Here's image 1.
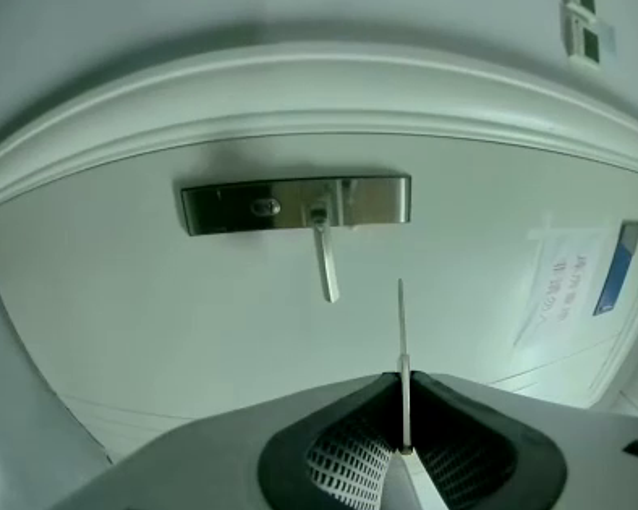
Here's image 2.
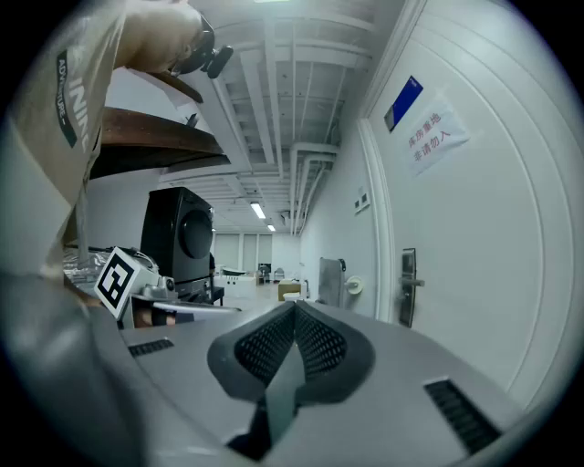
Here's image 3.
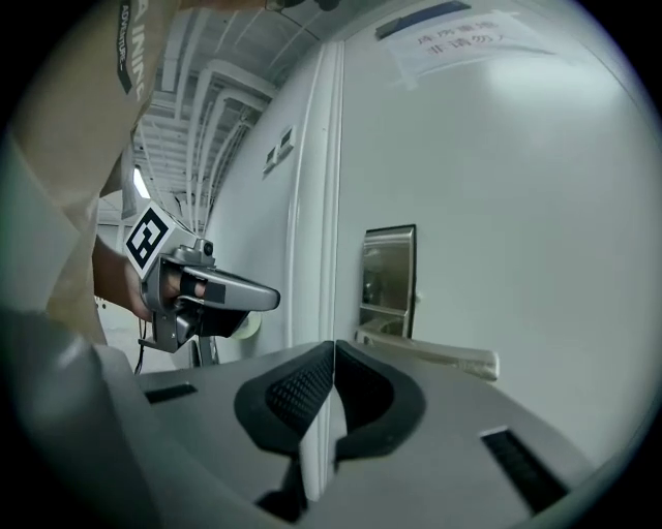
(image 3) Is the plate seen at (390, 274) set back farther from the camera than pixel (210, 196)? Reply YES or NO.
NO
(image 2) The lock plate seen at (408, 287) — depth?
45.6 cm
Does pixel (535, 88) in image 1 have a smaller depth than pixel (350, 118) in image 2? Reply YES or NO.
YES
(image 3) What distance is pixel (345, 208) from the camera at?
24.8 cm
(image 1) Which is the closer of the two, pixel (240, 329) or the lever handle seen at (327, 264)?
the lever handle seen at (327, 264)
